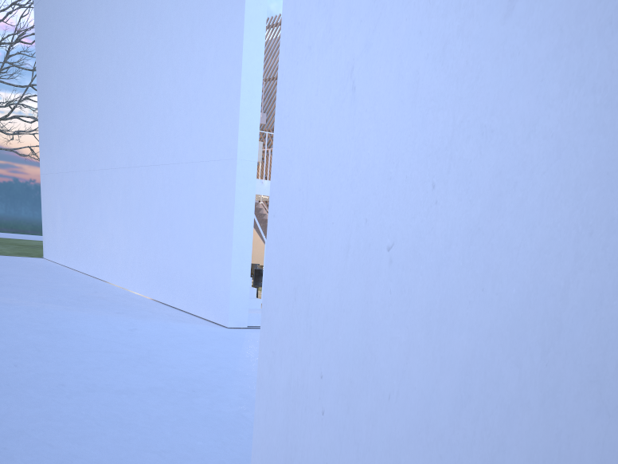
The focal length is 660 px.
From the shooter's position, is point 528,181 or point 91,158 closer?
point 528,181

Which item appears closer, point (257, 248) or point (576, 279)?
point (576, 279)

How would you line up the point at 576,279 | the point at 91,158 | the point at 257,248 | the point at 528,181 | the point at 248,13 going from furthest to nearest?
the point at 257,248, the point at 91,158, the point at 248,13, the point at 528,181, the point at 576,279

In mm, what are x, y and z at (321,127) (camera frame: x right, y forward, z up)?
(20, 1203, 159)

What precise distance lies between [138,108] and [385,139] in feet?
24.1

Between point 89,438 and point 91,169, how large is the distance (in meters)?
7.58

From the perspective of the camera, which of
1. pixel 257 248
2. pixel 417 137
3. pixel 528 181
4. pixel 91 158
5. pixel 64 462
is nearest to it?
pixel 528 181

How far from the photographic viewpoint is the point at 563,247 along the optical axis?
30.1 inches

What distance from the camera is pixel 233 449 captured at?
8.43 feet

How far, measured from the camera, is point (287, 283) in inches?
49.6

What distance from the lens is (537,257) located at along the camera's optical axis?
0.79 metres

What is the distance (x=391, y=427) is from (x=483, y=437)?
18 cm

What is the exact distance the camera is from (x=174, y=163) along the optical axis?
7128 mm

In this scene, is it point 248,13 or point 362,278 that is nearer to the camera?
point 362,278

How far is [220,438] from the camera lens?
8.84ft

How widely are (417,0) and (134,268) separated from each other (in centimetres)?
749

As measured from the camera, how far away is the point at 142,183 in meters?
7.93

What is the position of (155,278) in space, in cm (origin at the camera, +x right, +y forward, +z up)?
(-170, 752, -50)

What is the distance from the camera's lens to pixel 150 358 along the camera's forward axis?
4.29 meters

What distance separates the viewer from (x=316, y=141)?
1212mm

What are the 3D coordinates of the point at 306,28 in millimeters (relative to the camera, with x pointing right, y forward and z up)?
(-5, 1267, 314)

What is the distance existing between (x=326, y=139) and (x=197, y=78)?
18.8 ft

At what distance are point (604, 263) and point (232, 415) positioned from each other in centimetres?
259
